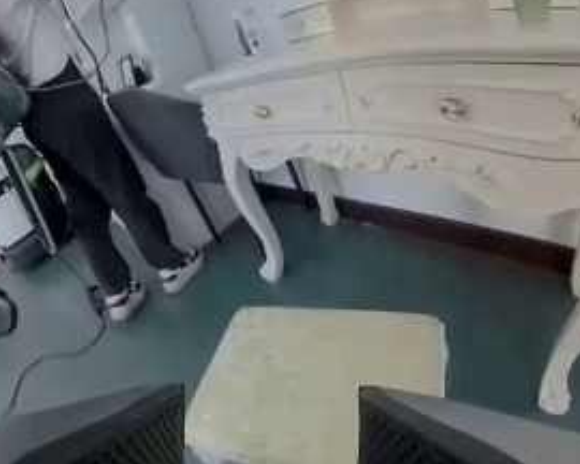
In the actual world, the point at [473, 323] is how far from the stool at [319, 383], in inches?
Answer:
24.2
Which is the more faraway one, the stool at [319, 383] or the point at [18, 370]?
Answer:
point at [18, 370]
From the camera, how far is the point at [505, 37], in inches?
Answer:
12.0
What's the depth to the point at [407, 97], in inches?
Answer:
17.7
